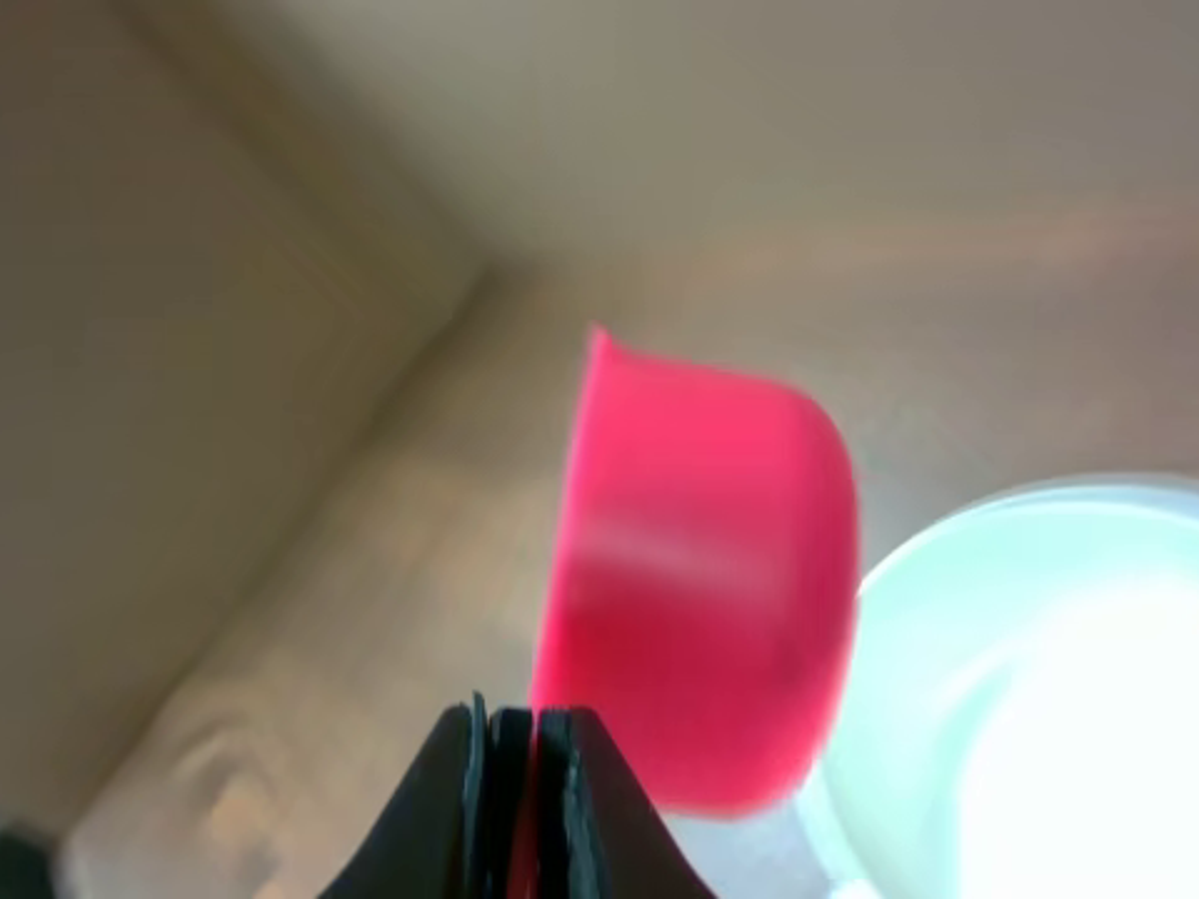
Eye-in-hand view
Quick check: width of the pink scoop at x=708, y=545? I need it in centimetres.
4.3 centimetres.
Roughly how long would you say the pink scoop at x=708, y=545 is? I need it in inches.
2.6 inches.
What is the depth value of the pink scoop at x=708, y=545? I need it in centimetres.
11.4 centimetres.
